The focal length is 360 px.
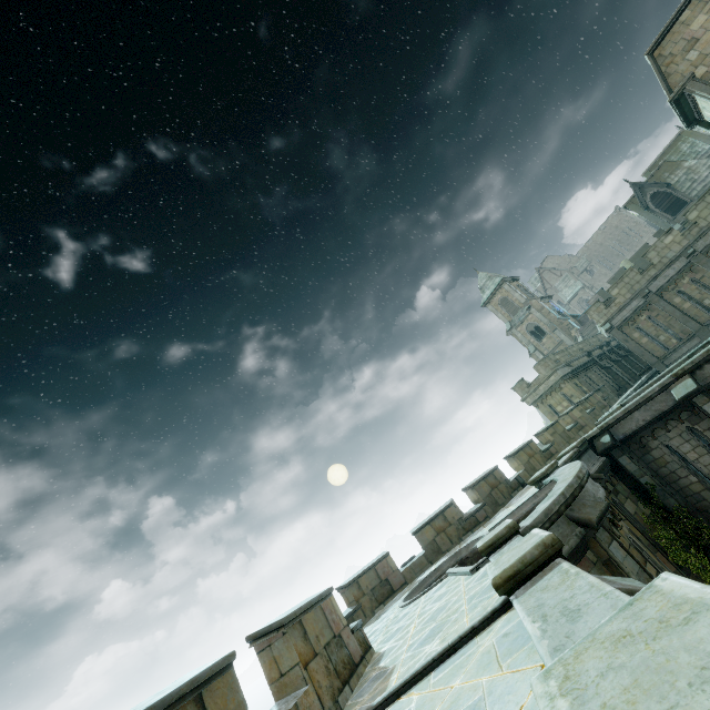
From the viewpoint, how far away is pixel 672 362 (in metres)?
24.4

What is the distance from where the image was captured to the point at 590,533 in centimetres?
730

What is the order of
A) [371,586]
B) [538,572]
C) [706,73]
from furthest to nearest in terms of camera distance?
[706,73] > [371,586] > [538,572]

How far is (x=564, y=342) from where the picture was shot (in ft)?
162

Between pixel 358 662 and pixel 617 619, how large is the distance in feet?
21.8

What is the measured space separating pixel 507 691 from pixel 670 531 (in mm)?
14278

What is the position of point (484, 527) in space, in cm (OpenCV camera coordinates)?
(499, 666, 1371)

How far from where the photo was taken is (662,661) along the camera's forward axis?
1.28 m

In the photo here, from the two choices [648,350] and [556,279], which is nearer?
[648,350]

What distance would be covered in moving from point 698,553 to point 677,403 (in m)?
5.48

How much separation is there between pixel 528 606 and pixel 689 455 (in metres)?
14.0

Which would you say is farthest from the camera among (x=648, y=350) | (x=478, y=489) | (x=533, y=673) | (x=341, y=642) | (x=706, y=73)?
(x=648, y=350)

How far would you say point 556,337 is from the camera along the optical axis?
5006 cm

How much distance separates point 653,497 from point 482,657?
45.3ft

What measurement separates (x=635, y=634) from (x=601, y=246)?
296 feet

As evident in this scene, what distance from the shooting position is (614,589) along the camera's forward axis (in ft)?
8.34

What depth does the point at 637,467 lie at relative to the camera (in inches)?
533

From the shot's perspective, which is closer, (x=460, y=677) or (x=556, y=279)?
(x=460, y=677)

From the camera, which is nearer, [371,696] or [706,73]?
[371,696]

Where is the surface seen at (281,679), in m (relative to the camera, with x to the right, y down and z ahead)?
(-1.08, 4.73, 5.18)

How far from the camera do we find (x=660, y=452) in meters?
13.3

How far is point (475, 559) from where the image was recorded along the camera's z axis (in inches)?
473

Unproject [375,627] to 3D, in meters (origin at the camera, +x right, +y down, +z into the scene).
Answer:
(0.61, 8.05, 10.49)
